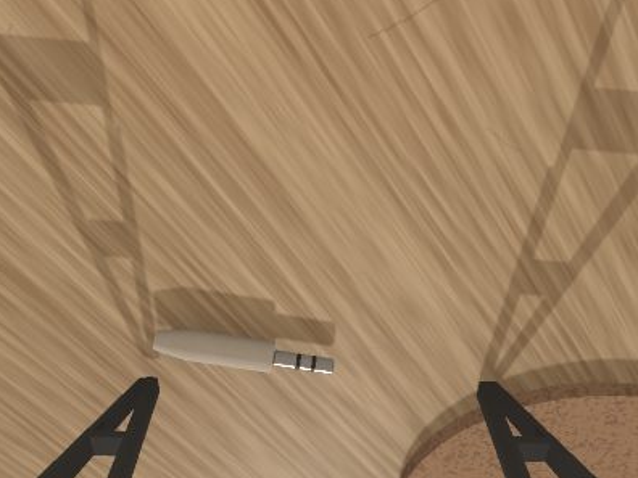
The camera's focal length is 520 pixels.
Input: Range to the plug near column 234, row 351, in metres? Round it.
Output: 0.11 m
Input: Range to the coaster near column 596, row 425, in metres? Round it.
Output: 0.13 m
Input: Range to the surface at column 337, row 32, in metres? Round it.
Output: 0.08 m
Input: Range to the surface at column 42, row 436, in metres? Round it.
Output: 0.14 m
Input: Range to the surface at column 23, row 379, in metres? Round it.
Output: 0.13 m
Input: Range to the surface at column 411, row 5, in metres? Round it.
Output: 0.08 m
